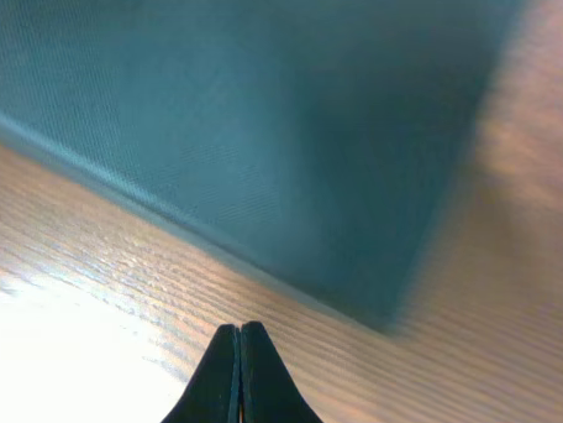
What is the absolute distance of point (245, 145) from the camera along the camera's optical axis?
0.196m

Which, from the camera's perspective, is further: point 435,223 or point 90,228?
point 435,223

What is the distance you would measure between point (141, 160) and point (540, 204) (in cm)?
21.4

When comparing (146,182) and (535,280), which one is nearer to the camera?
(146,182)

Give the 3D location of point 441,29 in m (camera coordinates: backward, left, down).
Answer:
(-0.234, -0.089, -0.102)

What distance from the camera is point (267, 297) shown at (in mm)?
193

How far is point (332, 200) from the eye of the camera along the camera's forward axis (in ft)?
0.670

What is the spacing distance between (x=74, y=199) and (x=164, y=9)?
0.345 feet

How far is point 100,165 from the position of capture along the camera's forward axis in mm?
180

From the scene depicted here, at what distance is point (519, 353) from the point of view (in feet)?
0.723

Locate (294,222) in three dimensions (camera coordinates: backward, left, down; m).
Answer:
(-0.199, -0.006, 0.005)

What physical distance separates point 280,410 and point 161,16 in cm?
19.4

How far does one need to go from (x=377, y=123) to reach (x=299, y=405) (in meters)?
0.176

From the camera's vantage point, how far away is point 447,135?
22.6 centimetres

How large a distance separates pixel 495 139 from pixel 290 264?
0.444ft

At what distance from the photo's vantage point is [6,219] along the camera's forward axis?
0.168m

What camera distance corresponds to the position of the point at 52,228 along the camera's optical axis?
0.173 m

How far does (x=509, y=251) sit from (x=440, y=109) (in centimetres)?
8.4

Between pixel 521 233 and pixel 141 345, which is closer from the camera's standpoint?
pixel 141 345

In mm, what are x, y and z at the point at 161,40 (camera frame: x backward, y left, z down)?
(-192, 60, -85)

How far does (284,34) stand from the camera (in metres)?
0.209
